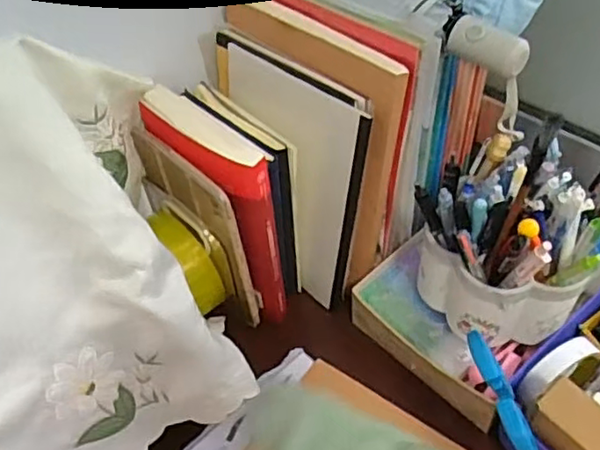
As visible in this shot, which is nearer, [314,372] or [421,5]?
[421,5]

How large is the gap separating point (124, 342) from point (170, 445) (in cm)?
12.0

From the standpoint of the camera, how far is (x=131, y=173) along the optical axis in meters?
0.607

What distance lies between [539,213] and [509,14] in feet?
0.578

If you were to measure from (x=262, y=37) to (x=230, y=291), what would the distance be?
25.1 centimetres

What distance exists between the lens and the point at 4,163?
464 mm

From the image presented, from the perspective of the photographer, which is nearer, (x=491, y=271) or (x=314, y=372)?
(x=491, y=271)

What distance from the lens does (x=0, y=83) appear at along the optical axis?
1.481 feet

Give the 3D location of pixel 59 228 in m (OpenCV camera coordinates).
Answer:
(-0.187, 0.003, 0.493)

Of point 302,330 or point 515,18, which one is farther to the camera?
point 302,330

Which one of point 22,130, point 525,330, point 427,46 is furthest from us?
point 525,330

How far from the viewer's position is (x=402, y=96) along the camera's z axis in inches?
20.55

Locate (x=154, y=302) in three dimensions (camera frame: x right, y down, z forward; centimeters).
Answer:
(-11.9, 6.4, 51.8)

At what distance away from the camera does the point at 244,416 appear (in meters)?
0.600

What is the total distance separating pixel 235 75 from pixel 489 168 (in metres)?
0.260

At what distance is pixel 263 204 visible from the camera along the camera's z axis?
0.552m

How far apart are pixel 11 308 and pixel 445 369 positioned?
0.371m

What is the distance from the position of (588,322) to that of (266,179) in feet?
1.084

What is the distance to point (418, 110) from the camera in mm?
557

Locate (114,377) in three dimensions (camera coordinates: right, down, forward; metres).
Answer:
(-0.158, 0.130, 0.539)

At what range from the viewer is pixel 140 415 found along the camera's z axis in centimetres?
56.3

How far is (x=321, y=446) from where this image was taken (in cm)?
52.9

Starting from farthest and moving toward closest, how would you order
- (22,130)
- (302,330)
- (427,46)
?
1. (302,330)
2. (427,46)
3. (22,130)
